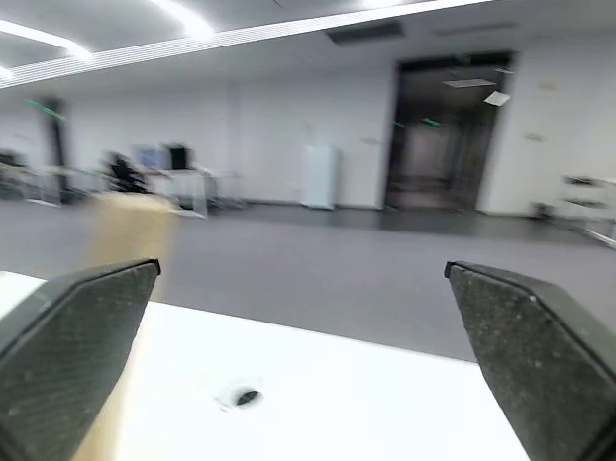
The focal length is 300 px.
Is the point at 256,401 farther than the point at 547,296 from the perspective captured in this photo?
Yes

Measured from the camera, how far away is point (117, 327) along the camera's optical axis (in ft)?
0.24

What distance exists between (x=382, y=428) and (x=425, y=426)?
42mm

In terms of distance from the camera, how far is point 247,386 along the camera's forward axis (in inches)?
13.19

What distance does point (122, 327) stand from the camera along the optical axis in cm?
7.5

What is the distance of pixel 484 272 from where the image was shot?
0.257ft

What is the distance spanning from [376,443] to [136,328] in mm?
273

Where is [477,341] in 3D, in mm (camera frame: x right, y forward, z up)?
(46, 81, -30)

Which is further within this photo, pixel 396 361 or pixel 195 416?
pixel 396 361

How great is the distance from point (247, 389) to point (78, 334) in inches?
12.43

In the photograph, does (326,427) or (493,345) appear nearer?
(493,345)

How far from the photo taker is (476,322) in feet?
0.27

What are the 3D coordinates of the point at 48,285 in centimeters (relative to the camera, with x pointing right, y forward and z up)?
(-5.4, 6.2, -1.2)

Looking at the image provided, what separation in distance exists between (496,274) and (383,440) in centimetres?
26.9

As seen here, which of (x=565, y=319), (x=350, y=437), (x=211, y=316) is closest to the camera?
(x=565, y=319)

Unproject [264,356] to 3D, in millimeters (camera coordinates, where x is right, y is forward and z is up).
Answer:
(-57, 388, -167)

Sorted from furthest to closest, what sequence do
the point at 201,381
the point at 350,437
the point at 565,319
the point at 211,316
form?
the point at 211,316 > the point at 201,381 > the point at 350,437 > the point at 565,319

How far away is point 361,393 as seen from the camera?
0.33 meters

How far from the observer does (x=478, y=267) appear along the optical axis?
0.271ft

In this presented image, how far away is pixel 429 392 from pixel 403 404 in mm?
38

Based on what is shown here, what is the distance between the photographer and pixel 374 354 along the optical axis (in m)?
0.40

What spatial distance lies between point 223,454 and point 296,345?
0.17m

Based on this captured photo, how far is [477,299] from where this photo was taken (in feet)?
0.26
